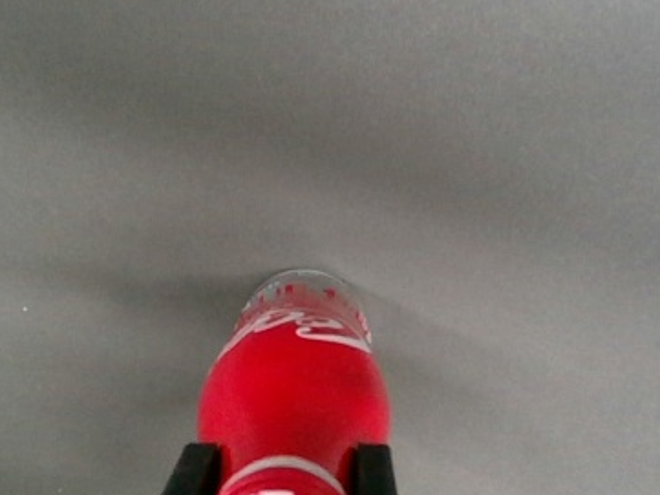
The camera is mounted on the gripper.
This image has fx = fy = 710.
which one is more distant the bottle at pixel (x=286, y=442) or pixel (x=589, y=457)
Pixel (x=589, y=457)
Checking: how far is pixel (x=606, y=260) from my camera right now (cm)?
30cm
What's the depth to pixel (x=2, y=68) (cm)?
28cm
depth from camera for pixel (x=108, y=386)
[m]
0.30m
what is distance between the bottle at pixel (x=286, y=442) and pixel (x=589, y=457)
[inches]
8in
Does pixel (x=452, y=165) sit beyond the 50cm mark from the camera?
No
